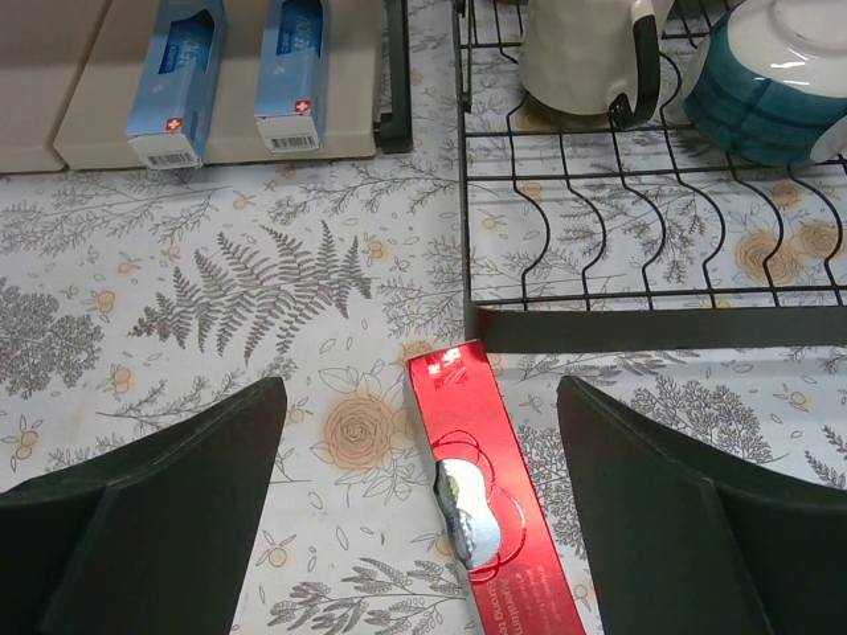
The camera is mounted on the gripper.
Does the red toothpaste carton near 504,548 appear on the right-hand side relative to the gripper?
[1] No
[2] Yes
[2]
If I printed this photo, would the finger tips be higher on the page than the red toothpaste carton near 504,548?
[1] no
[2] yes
[2]
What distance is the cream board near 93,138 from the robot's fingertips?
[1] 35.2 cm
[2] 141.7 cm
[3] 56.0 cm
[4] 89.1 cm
[1]
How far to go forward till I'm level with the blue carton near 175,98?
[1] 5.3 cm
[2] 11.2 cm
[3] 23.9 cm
[3]
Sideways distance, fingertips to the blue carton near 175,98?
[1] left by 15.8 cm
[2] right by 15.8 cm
[1]
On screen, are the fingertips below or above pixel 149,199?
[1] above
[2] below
[2]
